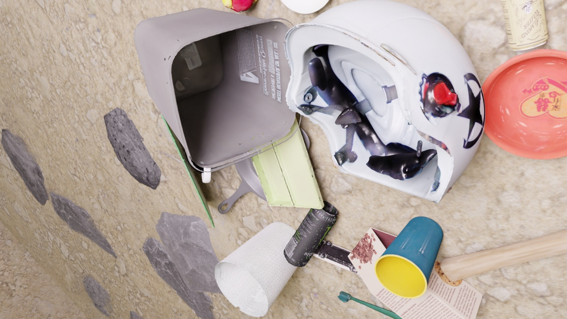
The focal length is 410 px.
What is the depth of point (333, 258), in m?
0.780
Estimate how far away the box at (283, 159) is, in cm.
73.9
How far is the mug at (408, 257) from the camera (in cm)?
63.1
